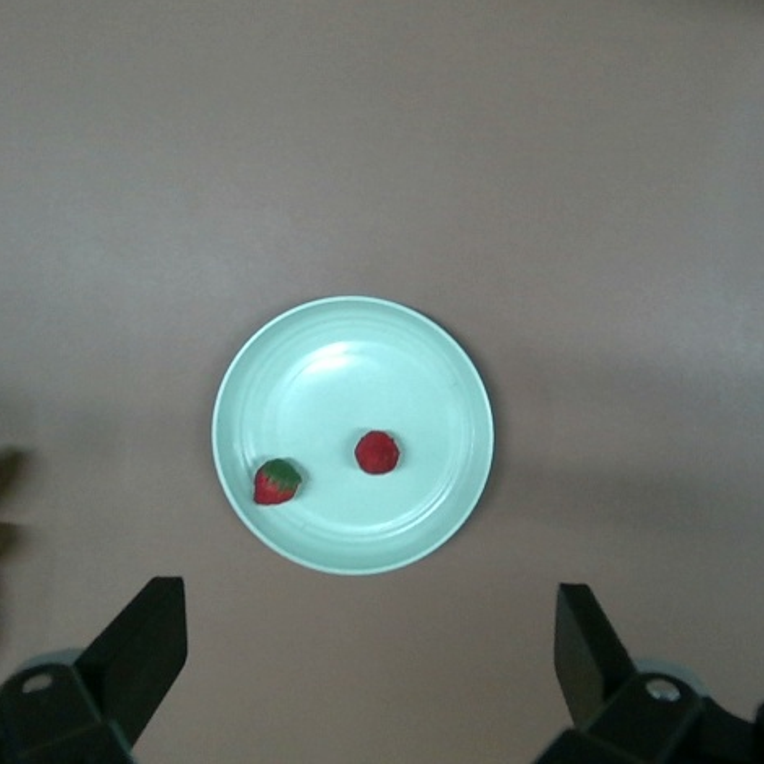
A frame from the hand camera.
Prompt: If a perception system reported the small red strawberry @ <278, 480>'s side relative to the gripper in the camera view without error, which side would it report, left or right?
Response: left

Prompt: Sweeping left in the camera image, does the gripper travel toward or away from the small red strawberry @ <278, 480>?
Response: toward

